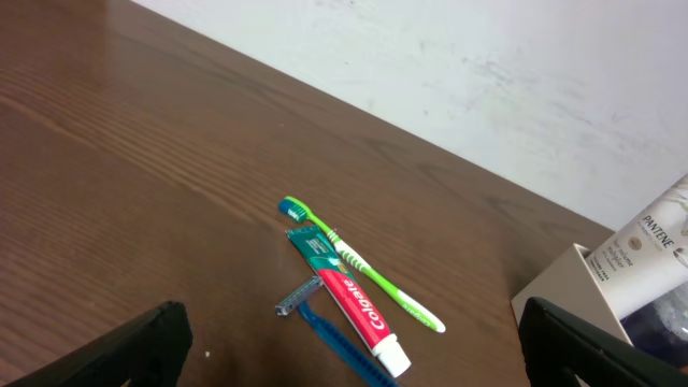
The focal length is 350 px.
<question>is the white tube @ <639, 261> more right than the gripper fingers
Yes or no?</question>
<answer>yes</answer>
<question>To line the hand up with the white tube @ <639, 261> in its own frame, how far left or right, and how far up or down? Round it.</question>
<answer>22 centimetres to the right; 8 centimetres down</answer>
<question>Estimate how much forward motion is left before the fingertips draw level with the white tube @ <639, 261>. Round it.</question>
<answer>14 centimetres</answer>
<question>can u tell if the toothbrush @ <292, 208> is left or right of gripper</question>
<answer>left</answer>
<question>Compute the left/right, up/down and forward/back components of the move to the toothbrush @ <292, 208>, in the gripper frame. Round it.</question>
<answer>5 centimetres to the left; 9 centimetres down; 22 centimetres forward</answer>
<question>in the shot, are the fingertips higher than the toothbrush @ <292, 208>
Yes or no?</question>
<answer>no</answer>
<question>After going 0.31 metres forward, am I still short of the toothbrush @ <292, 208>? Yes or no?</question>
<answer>no</answer>
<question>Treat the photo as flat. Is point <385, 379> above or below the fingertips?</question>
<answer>below</answer>
